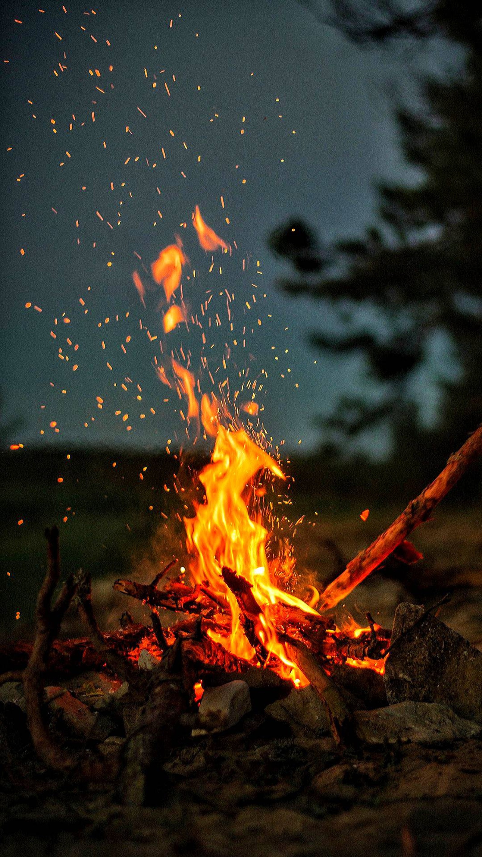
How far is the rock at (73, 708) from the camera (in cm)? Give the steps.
Edges: (45, 688), (90, 732)
Real span ≈ 32.1 cm
Span in pixels = √((90 − 45)² + (732 − 688)²) = 63 px
Focal length ≈ 620 px
Distance = focal length × real span / span in pixels = 620 × 32.1 / 63 = 315.9 cm
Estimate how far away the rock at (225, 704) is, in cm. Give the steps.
Edges: (198, 708), (251, 708)
Real span ≈ 24.2 cm
Span in pixels = 251 − 198 = 53 px
Distance = focal length × real span / span in pixels = 620 × 24.2 / 53 = 283.1 cm
